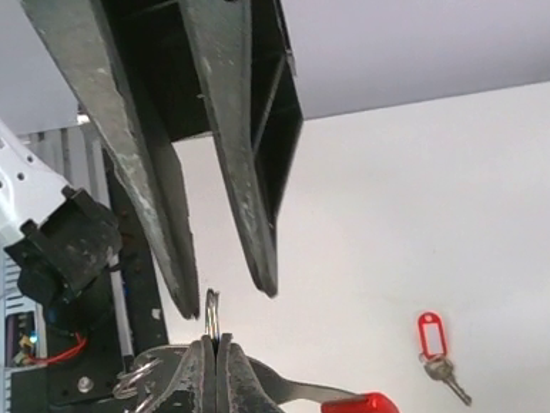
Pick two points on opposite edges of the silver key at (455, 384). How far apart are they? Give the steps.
Real span ≈ 5.2 cm
Edge pixels: (430, 359), (472, 401)
Span in the image = √((472 - 430)² + (401 - 359)²) = 59 px
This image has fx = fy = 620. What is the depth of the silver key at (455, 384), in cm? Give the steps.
Depth = focal length · real span / span in the image = 620 · 5.2 / 59 = 54.6 cm
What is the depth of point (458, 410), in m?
0.543
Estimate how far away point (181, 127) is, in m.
0.213
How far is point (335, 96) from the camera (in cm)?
85.9
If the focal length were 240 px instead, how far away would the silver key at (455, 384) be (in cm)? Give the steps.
Depth = focal length · real span / span in the image = 240 · 5.2 / 59 = 21.2 cm
